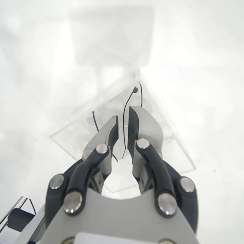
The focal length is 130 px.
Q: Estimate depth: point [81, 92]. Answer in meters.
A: 0.126
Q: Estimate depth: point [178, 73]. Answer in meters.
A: 0.107
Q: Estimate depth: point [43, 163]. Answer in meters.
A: 0.194
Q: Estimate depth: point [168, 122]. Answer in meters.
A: 0.134
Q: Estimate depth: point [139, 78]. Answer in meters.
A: 0.113
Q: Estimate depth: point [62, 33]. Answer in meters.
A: 0.100
